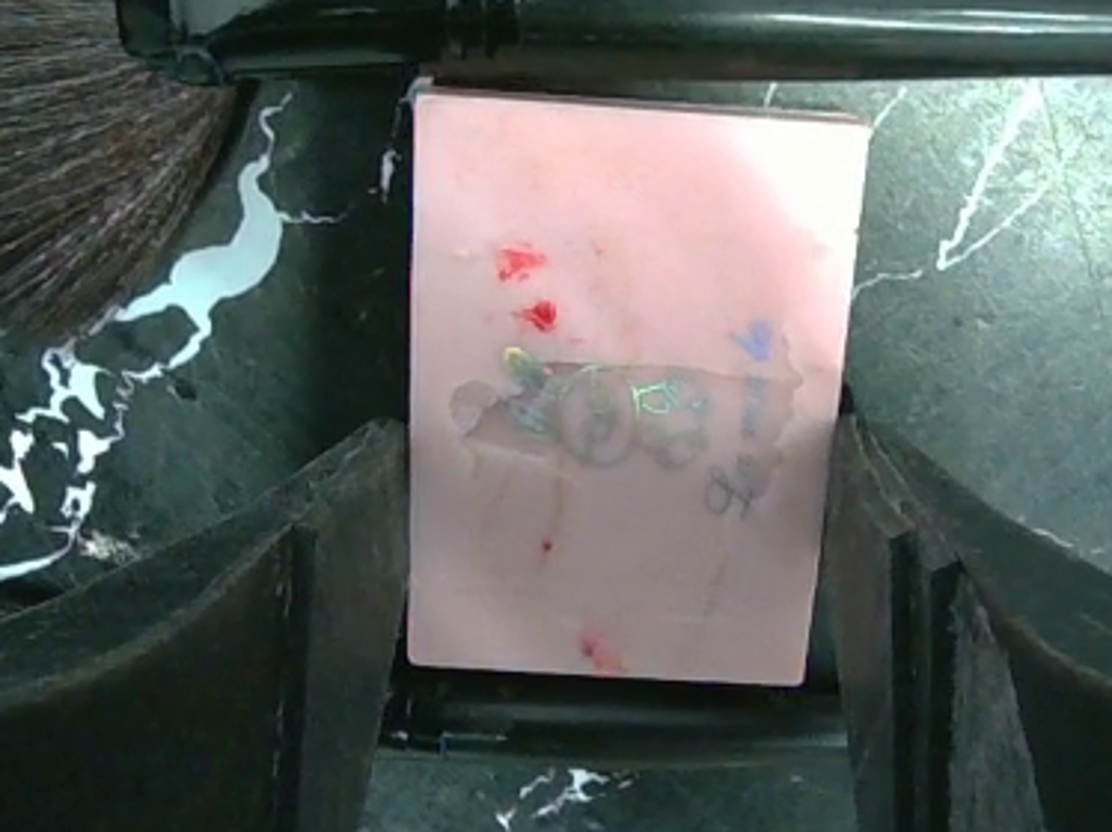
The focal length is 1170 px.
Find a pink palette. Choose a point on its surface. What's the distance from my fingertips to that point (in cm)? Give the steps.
Where the fingertips would meet: at (625, 443), depth ≈ 14.9 cm
Pink palette: at (631, 292), depth ≈ 13.7 cm
Ahead = object depth − fingertip depth = 13.7 − 14.9 = -1.2 cm
Right of the fingertips ≈ 0.1 cm
Down from the fingertips ≈ -1.9 cm
Total distance = √(ahead² + right² + down²) = √((-1.2)² + 0.1² + (-1.9)²) = 2.2 cm
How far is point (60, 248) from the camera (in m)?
0.134
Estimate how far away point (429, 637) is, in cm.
14.9
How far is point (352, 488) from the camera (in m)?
0.116
